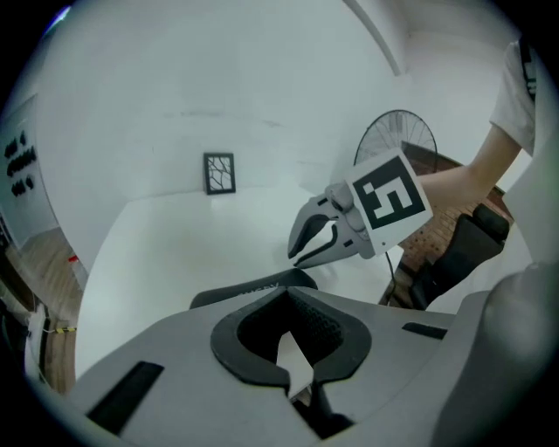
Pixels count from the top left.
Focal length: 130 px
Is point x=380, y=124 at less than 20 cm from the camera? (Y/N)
N
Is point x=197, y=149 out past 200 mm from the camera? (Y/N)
Y
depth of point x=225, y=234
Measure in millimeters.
about 292 mm
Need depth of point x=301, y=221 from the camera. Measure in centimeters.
about 19.7 cm
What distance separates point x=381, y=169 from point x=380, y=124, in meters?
about 0.853 m
